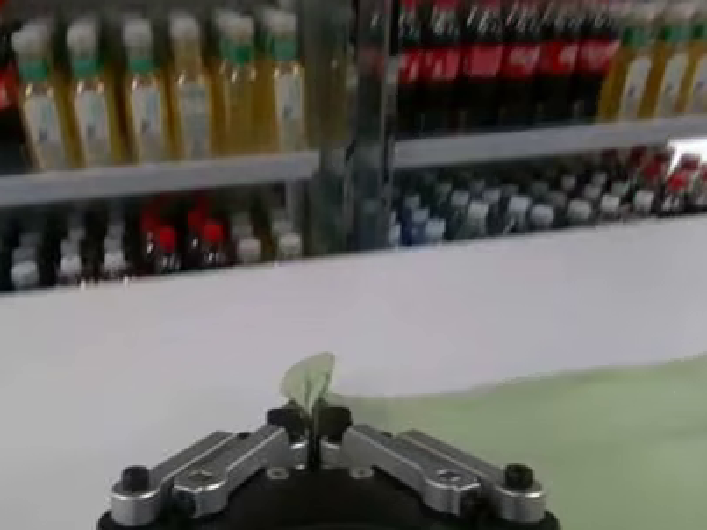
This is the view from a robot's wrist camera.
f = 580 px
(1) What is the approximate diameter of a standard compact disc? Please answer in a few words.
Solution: About 12 centimetres
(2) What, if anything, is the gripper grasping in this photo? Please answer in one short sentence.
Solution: The gripper is pinching a piece of thin, pale green material that looks like fabric.
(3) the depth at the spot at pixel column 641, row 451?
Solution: approximately 272 millimeters
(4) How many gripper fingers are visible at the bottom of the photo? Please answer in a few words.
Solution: Two fingers
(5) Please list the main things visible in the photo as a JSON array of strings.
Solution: ["robot gripper", "pale green material", "white surface", "shelves", "bottles"]
